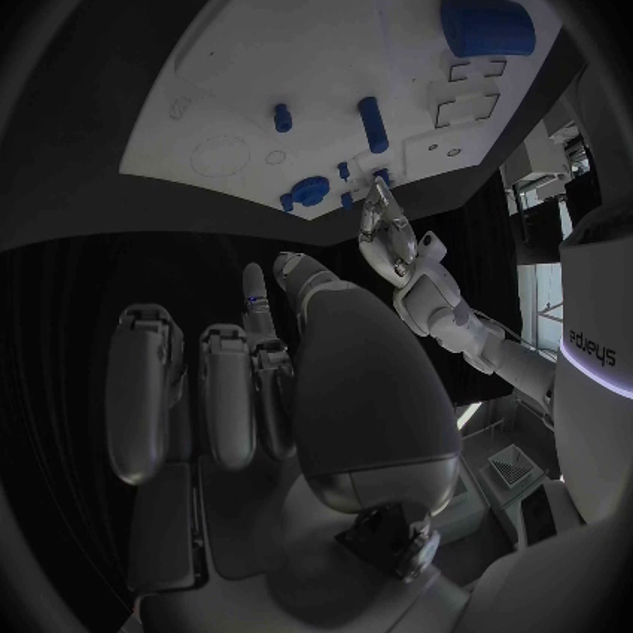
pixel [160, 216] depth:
0.22 metres
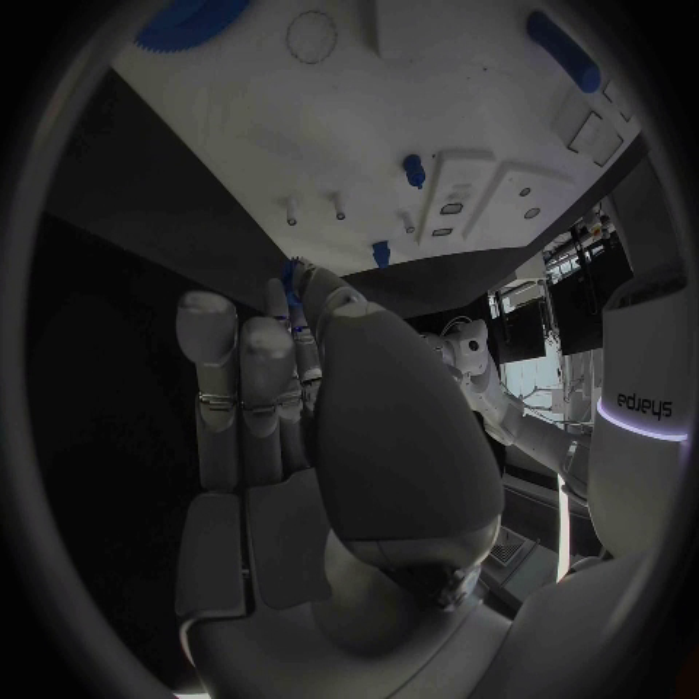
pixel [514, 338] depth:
1.22 metres
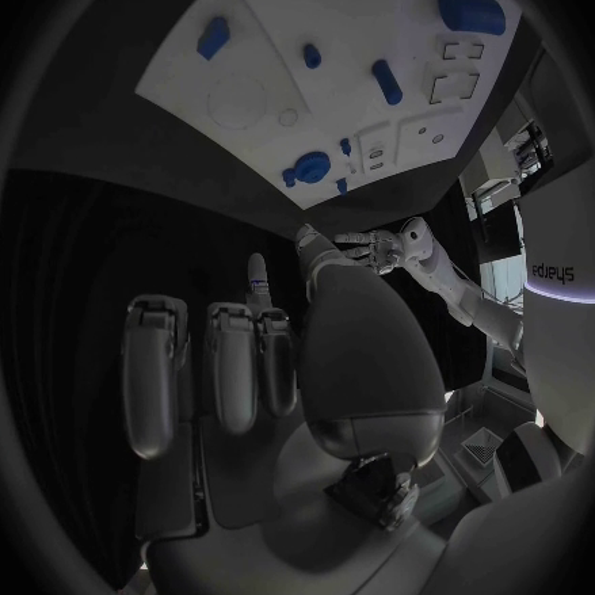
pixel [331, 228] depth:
0.64 metres
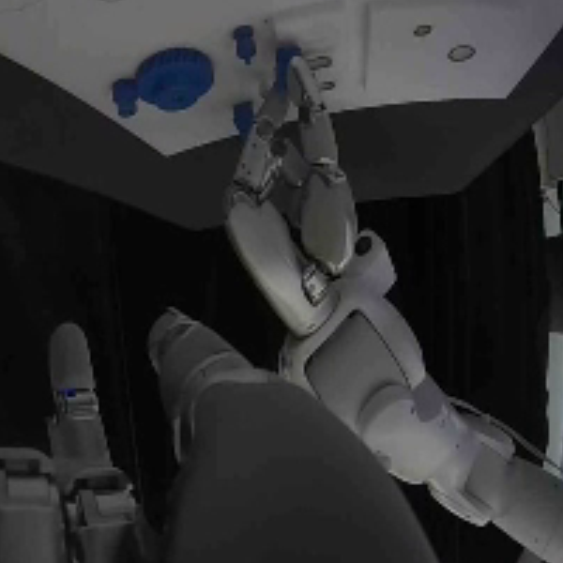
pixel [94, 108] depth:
0.31 metres
